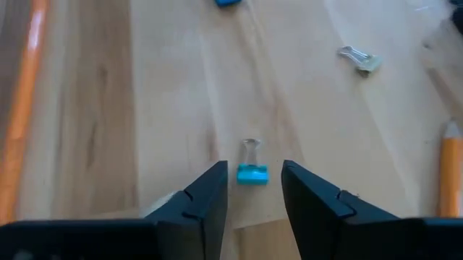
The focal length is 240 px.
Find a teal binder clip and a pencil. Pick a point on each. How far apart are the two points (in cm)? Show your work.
Teal binder clip: pixel (251, 172), depth ≈ 12.0 cm
Pencil: pixel (449, 193), depth ≈ 11.8 cm
Gap across the image ≈ 10.0 cm
Depth gap = 12.0 - 11.8 = 0.2 cm
Total distance = √(gap across the image² + depth gap²) = √(10.0² + 0.2²) = 10.0 cm
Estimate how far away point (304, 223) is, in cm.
8.1
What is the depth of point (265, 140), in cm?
13.0
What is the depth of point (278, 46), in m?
0.15
